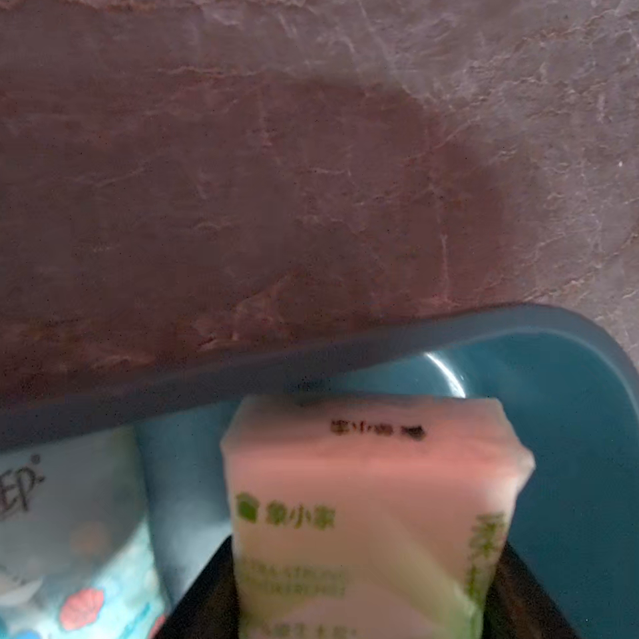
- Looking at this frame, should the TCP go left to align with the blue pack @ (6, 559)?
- Yes
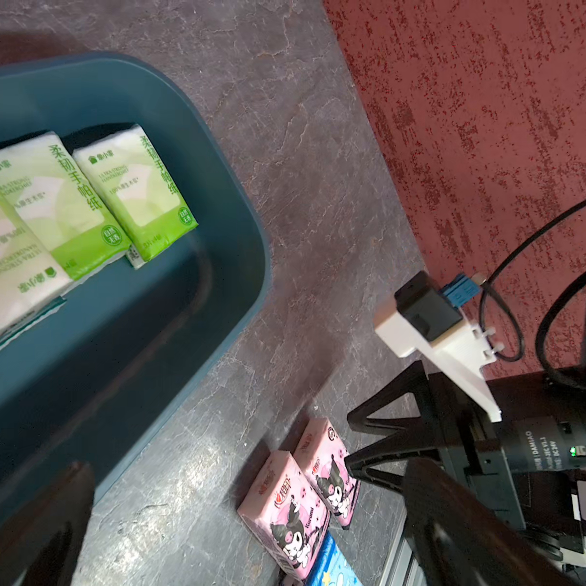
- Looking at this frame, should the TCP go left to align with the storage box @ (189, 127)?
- Yes
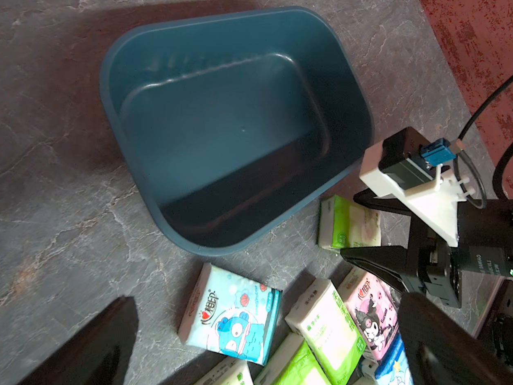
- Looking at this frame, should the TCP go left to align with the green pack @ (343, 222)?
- No
